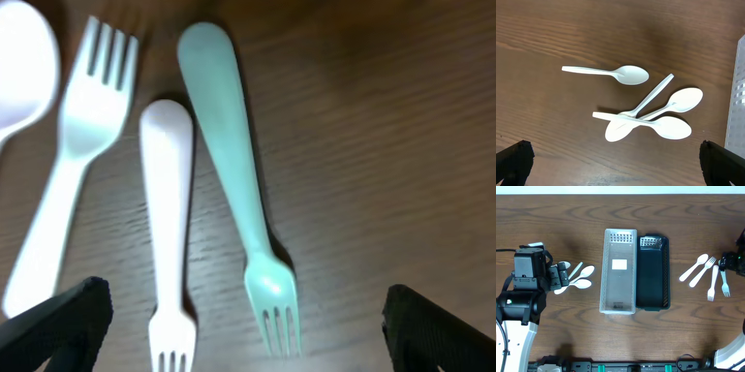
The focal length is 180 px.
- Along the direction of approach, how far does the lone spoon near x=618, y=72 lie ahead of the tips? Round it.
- 24cm
